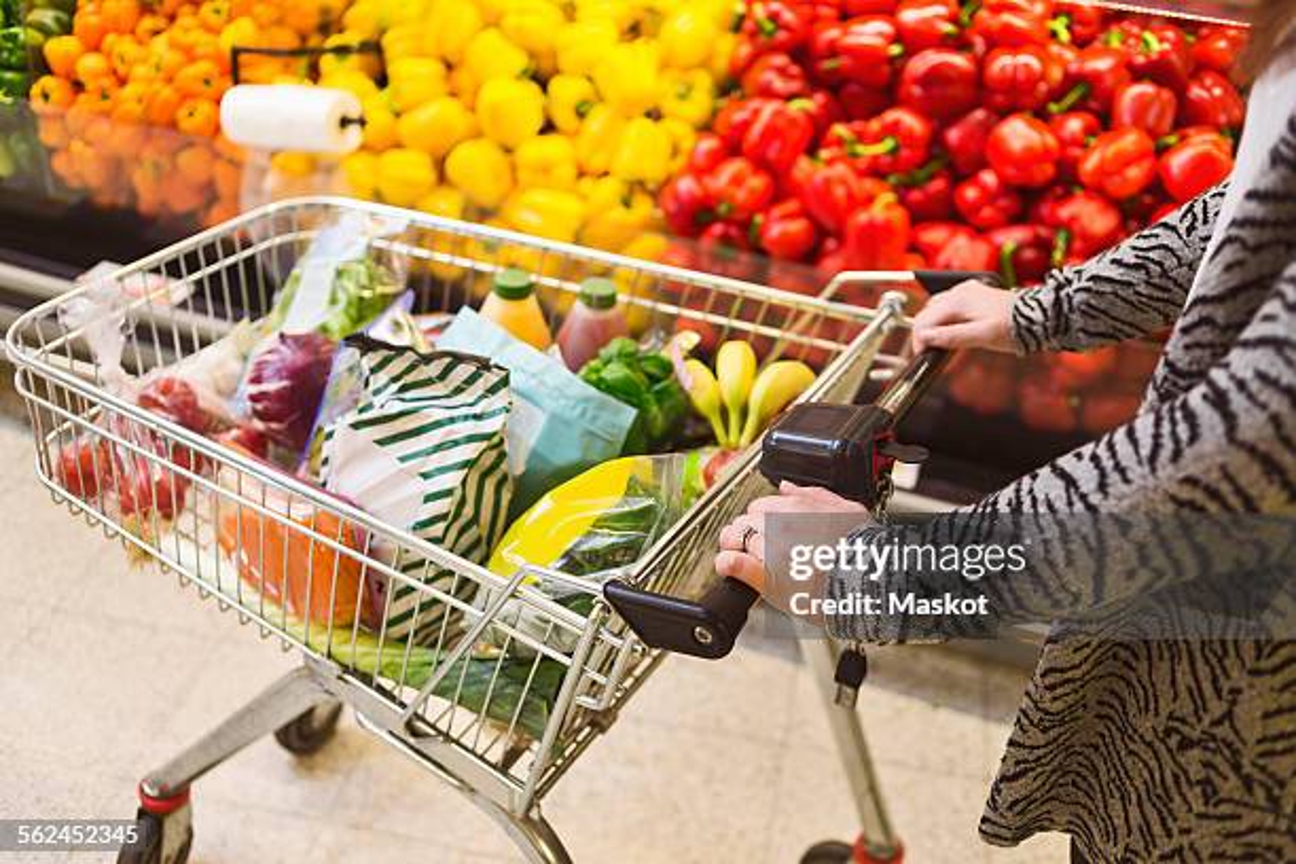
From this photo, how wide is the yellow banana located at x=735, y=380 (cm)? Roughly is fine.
4 cm
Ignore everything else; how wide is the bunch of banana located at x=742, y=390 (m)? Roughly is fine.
0.13 m
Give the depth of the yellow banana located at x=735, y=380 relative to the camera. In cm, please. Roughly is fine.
200 cm
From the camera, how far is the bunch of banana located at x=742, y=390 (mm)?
1998 mm
